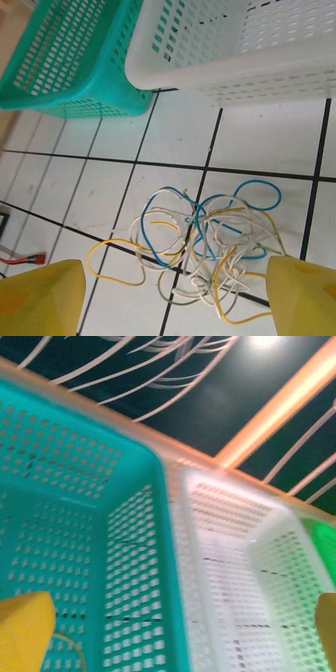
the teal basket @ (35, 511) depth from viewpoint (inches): 12.3
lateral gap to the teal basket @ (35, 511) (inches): 6.5 left
